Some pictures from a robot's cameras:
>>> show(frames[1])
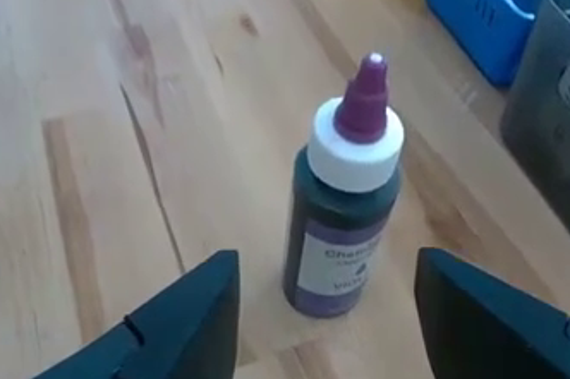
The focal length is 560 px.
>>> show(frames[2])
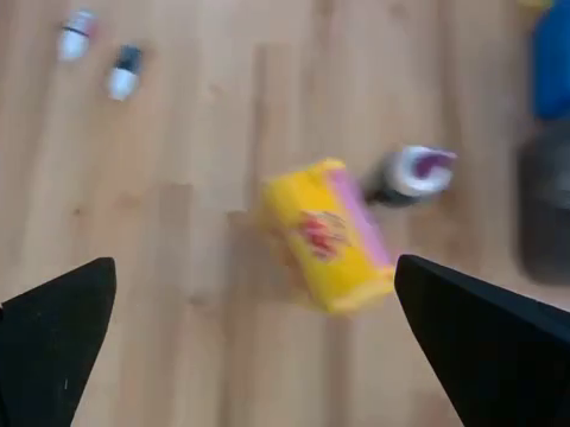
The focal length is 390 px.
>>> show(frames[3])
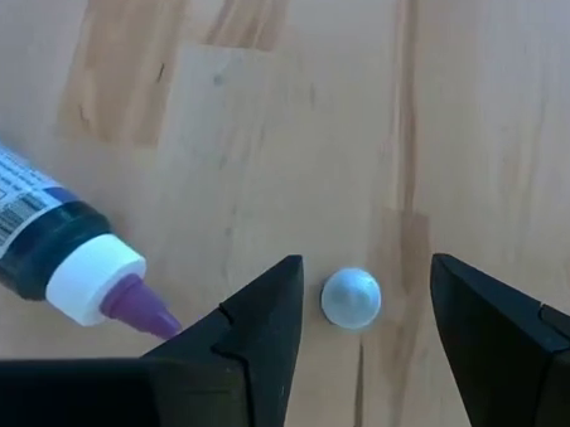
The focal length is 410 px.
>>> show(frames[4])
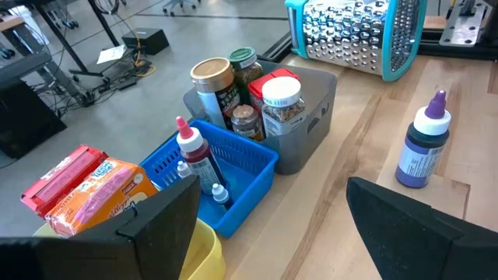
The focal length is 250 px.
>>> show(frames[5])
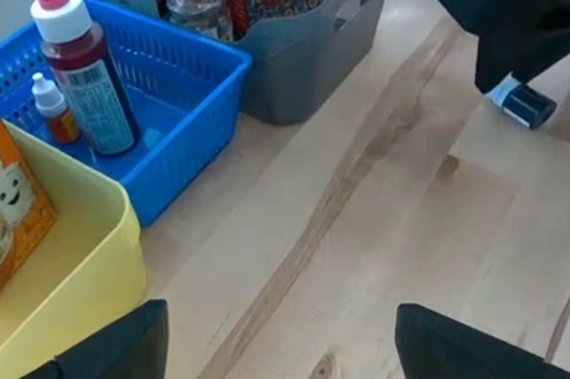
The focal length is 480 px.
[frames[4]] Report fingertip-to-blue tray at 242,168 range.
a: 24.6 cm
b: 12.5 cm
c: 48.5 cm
a

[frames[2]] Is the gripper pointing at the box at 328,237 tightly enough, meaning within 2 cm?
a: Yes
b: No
b

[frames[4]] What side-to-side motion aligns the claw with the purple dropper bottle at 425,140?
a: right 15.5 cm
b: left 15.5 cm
a

